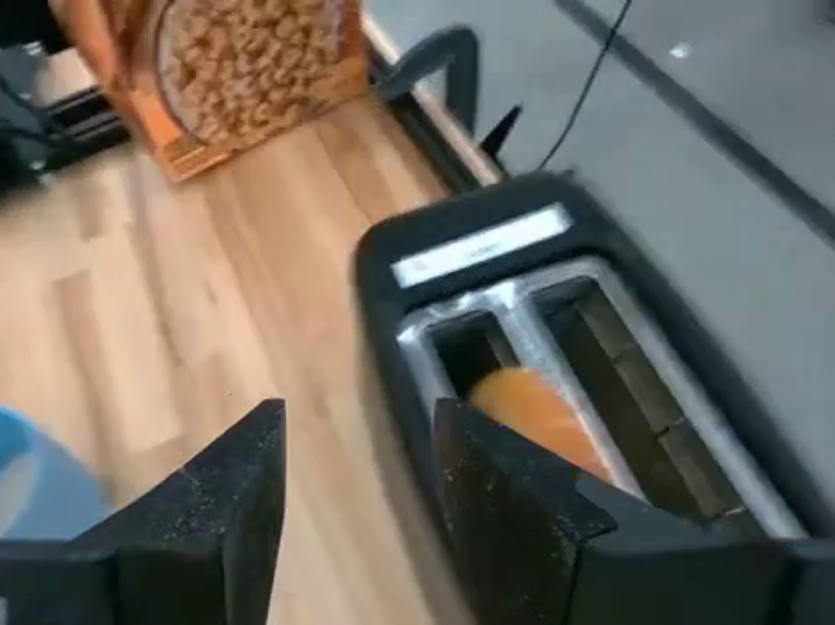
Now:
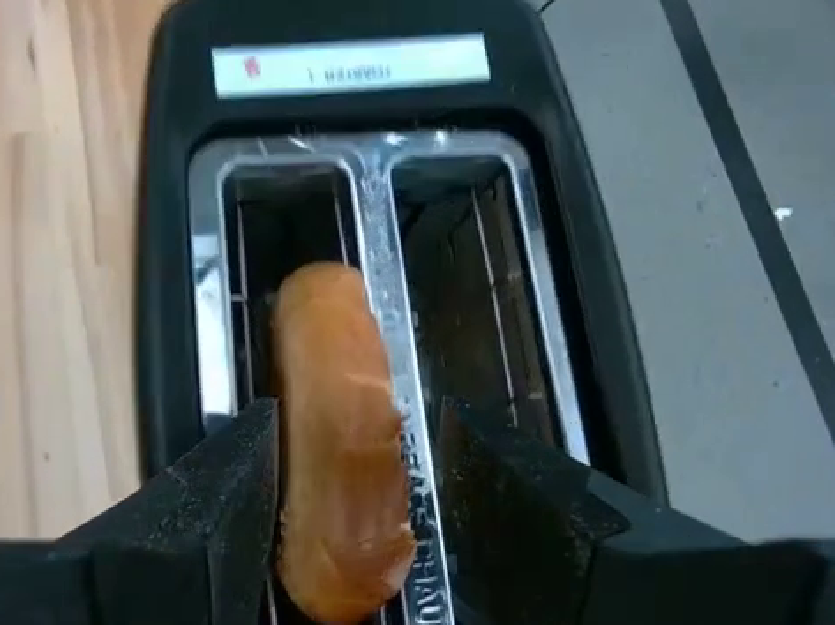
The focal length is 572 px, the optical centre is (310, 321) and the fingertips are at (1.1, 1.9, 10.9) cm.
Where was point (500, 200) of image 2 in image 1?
[600, 302]
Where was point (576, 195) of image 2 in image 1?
[654, 281]
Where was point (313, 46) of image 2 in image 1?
[450, 243]
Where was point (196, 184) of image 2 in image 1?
[405, 342]
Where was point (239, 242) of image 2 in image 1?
[440, 372]
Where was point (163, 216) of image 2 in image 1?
[393, 365]
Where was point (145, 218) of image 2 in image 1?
[386, 369]
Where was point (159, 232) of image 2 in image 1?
[395, 375]
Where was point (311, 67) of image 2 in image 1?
[453, 255]
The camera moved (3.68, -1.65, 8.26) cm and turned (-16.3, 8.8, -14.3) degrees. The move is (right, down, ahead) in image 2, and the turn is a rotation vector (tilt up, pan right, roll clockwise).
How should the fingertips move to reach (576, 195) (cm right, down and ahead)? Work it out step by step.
Same point in image 1: (654, 281)
Lens distortion: small
Without the rotation = (654, 281) rotated by (16.3, -8.8, 14.3) degrees = (574, 196)
Shift in x = 574 − 576 = -2 px, too small to triangulate
Depth by eye ≈ 15.2 cm
Right of the camera = (x − centre x) × depth ÷ focal length = (576 − 310) × 15.2 ÷ 572 = 7.1 cm
Down from the camera = (y − centre y) × depth ÷ focal length = (195 − 321) × 15.2 ÷ 572 = -3.3 cm
Offset = (right, down, depth) − fingertips = (7.1, -3.3, 15.2) − (1.1, 1.9, 10.9) = (6.0, -5.2, 4.3) cm
Would closing now pinch that exact spot? no
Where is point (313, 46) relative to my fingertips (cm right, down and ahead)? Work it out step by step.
Same point in image 1: (450, 243)
Lens distortion: small
Without the rotation = (450, 243) rotated by (16.3, -8.8, 14.3) degrees = (403, 101)
Shift in x = 403 − 313 = 90 px
Pixels from centre = 403 − 310 = 93 px
Depth = (focal length × move right − pixels from centre × move ahead) ÷ shift = (572 × 3.68 − 93 × 8.26) ÷ 90 = (2104.96 − 768.18) ÷ 90 = 1336.78 ÷ 90 = 14.9 cm
Right of the camera = (x − centre x) × depth ÷ focal length = (313 − 310) × 14.9 ÷ 572 = 0.1 cm
Down from the camera = (y − centre y) × depth ÷ focal length = (46 − 321) × 14.9 ÷ 572 = -7.2 cm
Offset = (right, down, depth) − fingertips = (0.1, -7.2, 14.9) − (1.1, 1.9, 10.9) = (-1.0, -9.1, 4.0) cm
Would closing now pinch that exact spot? no
